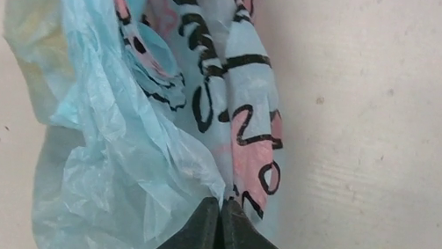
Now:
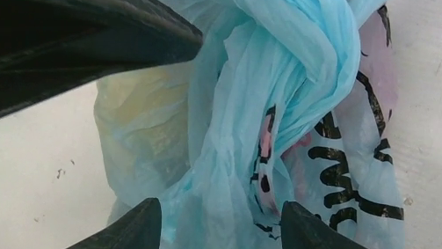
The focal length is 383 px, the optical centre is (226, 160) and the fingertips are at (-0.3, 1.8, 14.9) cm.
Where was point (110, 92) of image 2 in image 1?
[8, 11]
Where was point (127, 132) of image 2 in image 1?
[30, 44]
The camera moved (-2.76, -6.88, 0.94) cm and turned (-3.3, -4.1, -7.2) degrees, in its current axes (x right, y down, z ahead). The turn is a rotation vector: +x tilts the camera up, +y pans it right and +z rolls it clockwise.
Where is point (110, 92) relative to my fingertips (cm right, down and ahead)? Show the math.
Same point in image 1: (8, 11)
Lens distortion: small
Without the rotation = (8, 11) rotated by (3.3, 4.1, 7.2) degrees = (59, -34)
Shift in y = -34 − 92 = -126 px
Pixels from centre = -34 − 160 = -194 px
Depth = (focal length × move down − pixels from centre × move ahead) / shift = (383 × (-6.88) − (-194) × 0.94) / (-126) = (-2635.04 − (-182.36)) / (-126) = -2452.68 / (-126) = 19.5 cm
Right of the camera = (x − centre x) × depth / focal length = (110 − 226) × 19.5 / 383 = -5.9 cm
Down from the camera = (y − centre y) × depth / focal length = (92 − 160) × 19.5 / 383 = -3.5 cm
From the fingertips = (right, down, depth) − fingertips = (-5.9, -3.5, 19.5) − (-0.3, 1.8, 14.9) = (-5.6, -5.3, 4.6) cm
Would closing now pinch that exact spot? no
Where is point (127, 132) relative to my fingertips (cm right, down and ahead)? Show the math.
Same point in image 1: (30, 44)
Lens distortion: small
Without the rotation = (30, 44) rotated by (3.3, 4.1, 7.2) degrees = (77, 2)
Shift in y = 2 − 132 = -130 px
Pixels from centre = 2 − 160 = -158 px
Depth = (focal length × move down − pixels from centre × move ahead) / shift = (383 × (-6.88) − (-158) × 0.94) / (-130) = (-2635.04 − (-148.52)) / (-130) = -2486.52 / (-130) = 19.1 cm
Right of the camera = (x − centre x) × depth / focal length = (127 − 226) × 19.1 / 383 = -4.9 cm
Down from the camera = (y − centre y) × depth / focal length = (132 − 160) × 19.1 / 383 = -1.4 cm
From the fingertips = (right, down, depth) − fingertips = (-4.9, -1.4, 19.1) − (-0.3, 1.8, 14.9) = (-4.6, -3.2, 4.2) cm
Would closing now pinch that exact spot? no
